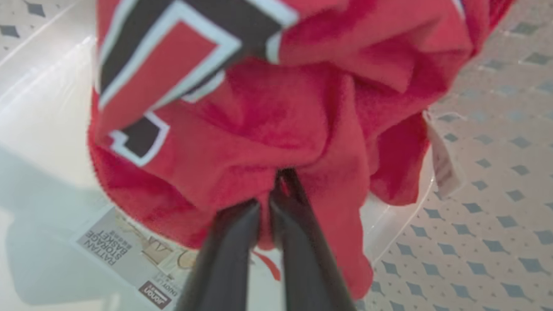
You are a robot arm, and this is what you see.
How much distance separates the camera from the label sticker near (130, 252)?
5.6 in
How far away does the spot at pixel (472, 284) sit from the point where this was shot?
5.7 in
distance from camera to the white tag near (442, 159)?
6.6 in
